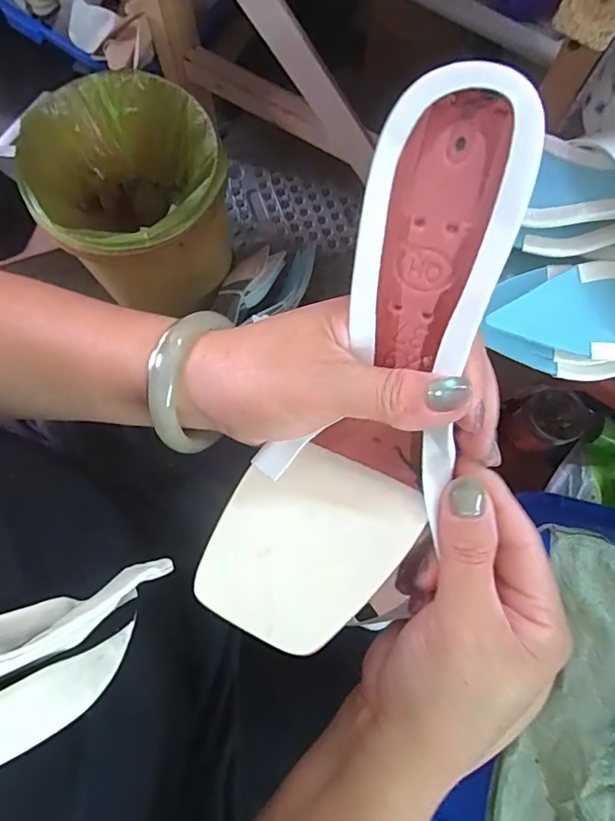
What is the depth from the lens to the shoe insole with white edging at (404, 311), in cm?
19.8
